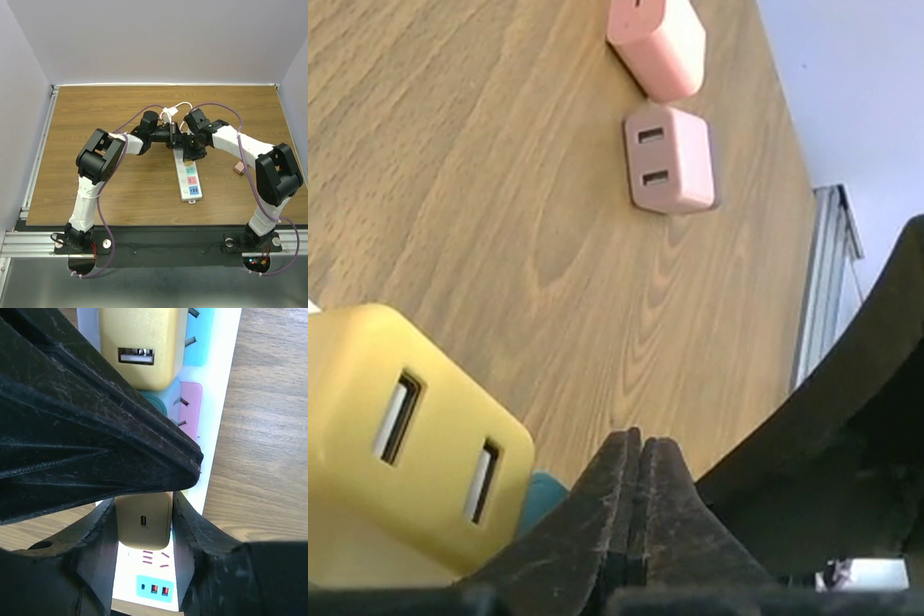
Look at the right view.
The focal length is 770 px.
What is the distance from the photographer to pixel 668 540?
90 mm

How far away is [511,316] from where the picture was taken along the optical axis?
24.9 cm

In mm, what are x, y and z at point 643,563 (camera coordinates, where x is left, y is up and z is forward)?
(-3, -28, 83)

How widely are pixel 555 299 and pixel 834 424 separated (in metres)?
0.152

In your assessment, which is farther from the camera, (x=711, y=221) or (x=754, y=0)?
(x=754, y=0)

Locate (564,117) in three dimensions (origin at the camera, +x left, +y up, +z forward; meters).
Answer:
(0.018, 0.071, 0.294)

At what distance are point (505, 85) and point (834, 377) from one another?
0.167 metres

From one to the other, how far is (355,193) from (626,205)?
15.1 cm

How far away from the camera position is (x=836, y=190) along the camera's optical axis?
0.698 meters

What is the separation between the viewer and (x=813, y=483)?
0.147m

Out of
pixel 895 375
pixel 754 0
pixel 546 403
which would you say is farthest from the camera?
pixel 754 0

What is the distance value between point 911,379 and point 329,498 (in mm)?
89

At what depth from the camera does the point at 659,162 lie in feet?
1.080

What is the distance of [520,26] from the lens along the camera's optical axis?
27.3cm

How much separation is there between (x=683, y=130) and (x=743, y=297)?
0.504ft

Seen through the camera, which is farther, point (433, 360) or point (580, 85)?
point (580, 85)

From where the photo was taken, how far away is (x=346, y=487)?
0.292ft

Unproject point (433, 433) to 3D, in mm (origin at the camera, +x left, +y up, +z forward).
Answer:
(24, -16, 100)

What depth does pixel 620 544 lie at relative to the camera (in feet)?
0.295

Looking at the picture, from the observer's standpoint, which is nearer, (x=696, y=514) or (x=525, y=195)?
(x=696, y=514)

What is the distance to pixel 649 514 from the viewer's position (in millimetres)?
100

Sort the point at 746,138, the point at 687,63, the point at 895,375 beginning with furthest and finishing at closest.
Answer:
the point at 746,138 → the point at 687,63 → the point at 895,375

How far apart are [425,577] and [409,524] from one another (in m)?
0.015
